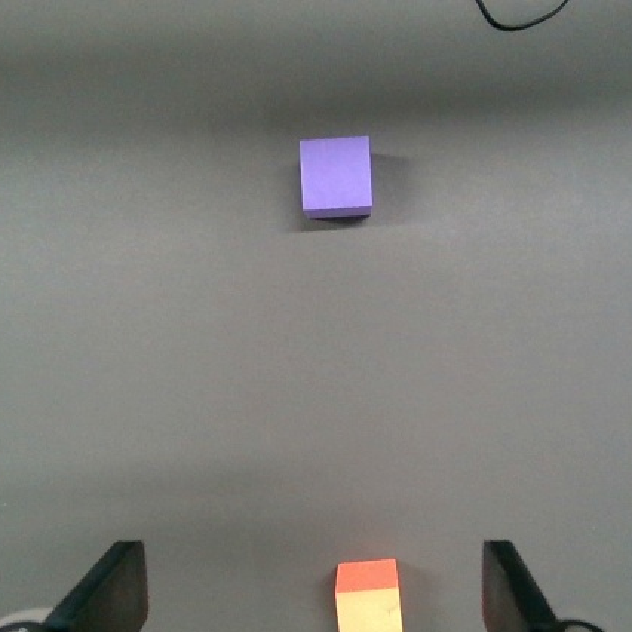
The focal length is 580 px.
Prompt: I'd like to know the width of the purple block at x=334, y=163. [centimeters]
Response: 6 cm.

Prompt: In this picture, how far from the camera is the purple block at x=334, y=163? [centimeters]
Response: 50 cm.

